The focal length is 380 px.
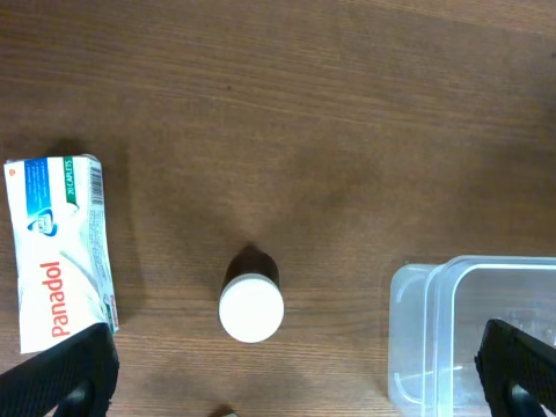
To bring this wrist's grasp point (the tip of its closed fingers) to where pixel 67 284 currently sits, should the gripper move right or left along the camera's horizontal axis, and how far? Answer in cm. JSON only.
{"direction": "left", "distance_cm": 13.6}

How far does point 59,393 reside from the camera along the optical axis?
0.076m

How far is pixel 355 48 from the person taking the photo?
31.1 centimetres

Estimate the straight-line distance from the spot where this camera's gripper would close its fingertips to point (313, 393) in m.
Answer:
0.214

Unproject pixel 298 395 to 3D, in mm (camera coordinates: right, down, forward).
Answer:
(15, 140, 279)

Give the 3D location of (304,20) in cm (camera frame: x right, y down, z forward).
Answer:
(2.2, -15.6, 31.0)

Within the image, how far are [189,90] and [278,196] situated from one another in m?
0.106

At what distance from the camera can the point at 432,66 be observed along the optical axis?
317mm

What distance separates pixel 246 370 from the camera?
27.7 cm

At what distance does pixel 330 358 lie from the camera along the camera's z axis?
284mm

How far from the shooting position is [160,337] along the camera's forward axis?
0.900ft

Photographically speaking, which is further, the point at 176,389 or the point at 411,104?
the point at 411,104

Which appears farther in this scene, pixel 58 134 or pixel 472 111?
pixel 472 111

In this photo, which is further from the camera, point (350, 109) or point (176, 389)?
point (350, 109)

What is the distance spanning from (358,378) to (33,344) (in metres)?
0.222

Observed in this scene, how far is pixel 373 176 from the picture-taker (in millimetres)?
302

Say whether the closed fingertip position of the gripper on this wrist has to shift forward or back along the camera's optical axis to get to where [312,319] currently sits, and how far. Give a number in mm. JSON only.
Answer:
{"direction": "forward", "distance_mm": 191}

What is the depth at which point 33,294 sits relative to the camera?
23.9cm

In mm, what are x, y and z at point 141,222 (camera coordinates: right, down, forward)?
(-99, 11, 281)

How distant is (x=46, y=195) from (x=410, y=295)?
26.8 centimetres

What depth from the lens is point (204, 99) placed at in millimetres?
295

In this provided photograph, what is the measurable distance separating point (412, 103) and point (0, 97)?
31.5 cm

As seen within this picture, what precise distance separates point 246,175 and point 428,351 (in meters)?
0.179

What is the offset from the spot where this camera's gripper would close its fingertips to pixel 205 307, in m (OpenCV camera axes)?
(-0.058, 0.039, 0.184)

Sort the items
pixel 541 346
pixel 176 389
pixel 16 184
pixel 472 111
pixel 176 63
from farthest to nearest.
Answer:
pixel 472 111 > pixel 176 63 > pixel 176 389 > pixel 16 184 > pixel 541 346

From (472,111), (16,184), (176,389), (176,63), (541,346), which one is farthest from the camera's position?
(472,111)

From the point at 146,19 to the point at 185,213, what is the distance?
15.5cm
